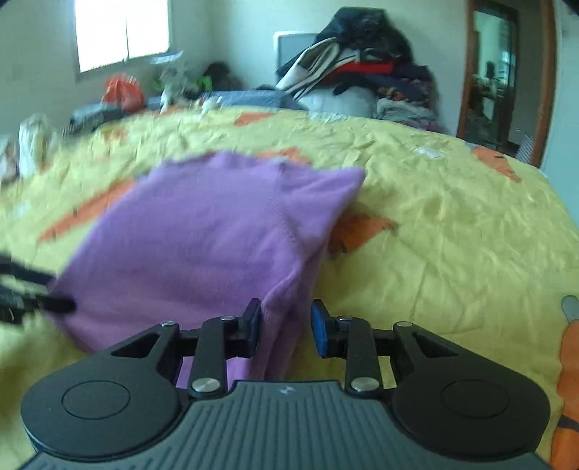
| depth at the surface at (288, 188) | 10 in |
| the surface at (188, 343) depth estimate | 3 in |
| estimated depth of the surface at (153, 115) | 33 in |
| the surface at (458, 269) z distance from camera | 8 in |
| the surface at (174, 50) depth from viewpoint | 85 in |
